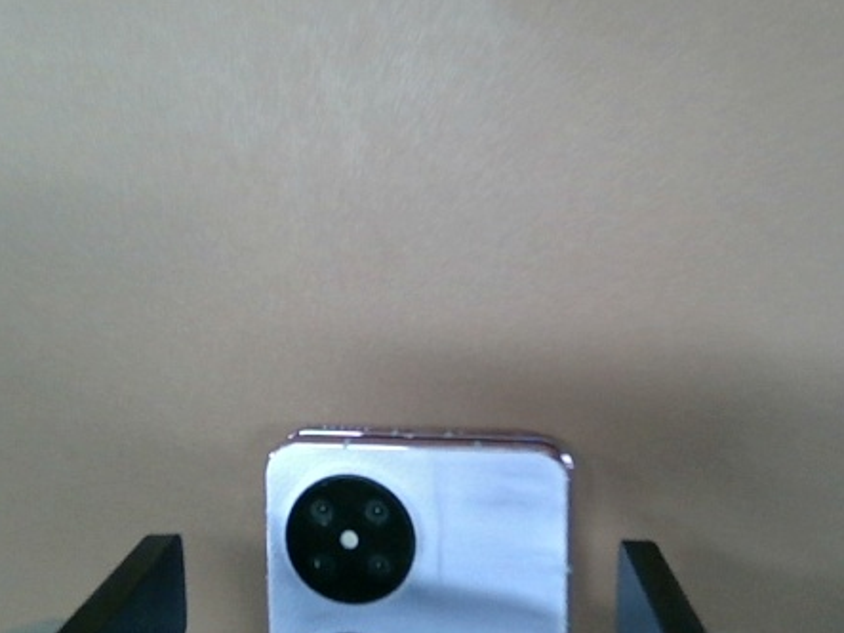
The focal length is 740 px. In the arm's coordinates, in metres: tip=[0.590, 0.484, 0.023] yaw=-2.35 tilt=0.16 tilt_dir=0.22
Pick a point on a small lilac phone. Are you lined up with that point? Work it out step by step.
Small lilac phone: pixel (420, 592)
Going straight down, the gripper lands at: (416, 539)
Gap right in the picture ~ 0.001 m
Gap up in the picture ~ -0.013 m
Picture right, in the arm's axes = (cos(yaw), sin(yaw)) = (cos(-2.35), sin(-2.35)) = (-0.703, -0.711)
Picture up, in the arm's axes = (-sin(yaw), cos(yaw)) = (0.711, -0.703)
Move = gap right * picture right + gap up * picture up = 0.001 * (-0.703, -0.711) + (-0.013) * (0.711, -0.703) = (-0.010, 0.008) m
New position = tip + move = (0.590, 0.484) + (-0.010, 0.008) = (0.580, 0.492) m
Distance to move = sqrt((-0.010)**2 + 0.008**2) = 0.013 m
Lined up (within 0.02 m)? 0.013 < 0.02, so yes
